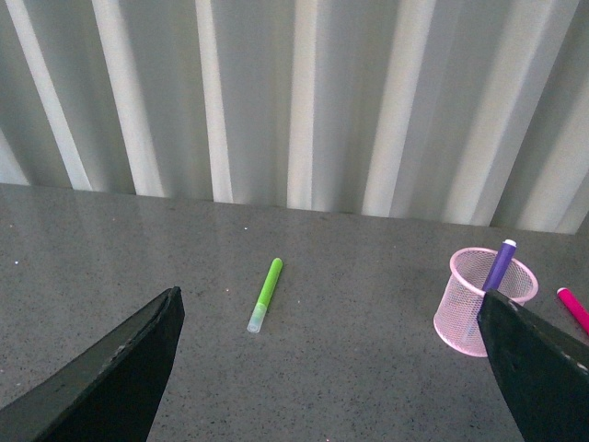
side offset the green marker (centimeters; use signs: + is right)	-5.5
tool tip to the green marker along axis (centimeters)	25.1
